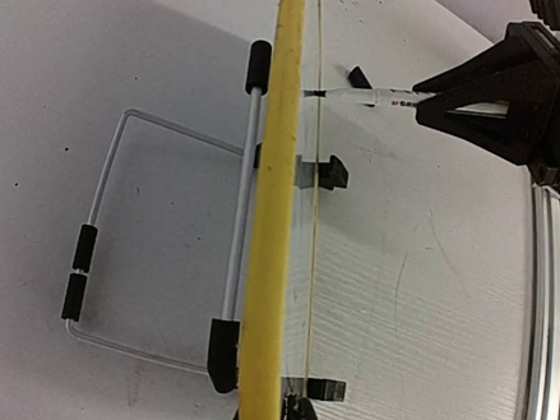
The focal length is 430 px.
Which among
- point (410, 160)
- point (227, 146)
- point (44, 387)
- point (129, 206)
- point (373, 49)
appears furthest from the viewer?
point (373, 49)

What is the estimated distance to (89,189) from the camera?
26.3cm

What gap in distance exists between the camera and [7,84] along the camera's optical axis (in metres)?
0.265

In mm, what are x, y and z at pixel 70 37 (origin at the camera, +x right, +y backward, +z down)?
(-168, -302, -137)

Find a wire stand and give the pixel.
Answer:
[111, 227]

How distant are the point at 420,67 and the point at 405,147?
5.24 inches

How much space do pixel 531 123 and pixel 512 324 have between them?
0.734 ft

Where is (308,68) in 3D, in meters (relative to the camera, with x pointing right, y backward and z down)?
(0.026, -0.380, -0.128)

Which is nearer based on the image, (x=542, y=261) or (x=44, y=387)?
(x=44, y=387)

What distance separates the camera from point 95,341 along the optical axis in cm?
22.4

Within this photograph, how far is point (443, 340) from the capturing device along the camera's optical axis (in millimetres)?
323

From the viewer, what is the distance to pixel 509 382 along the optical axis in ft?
1.090

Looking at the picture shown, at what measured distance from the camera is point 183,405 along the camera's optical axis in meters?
0.234

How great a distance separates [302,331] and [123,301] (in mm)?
115

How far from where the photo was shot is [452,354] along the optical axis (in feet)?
1.055

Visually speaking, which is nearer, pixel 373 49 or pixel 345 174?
pixel 345 174

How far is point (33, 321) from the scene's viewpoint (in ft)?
0.716

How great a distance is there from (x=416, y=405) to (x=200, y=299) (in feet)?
0.582
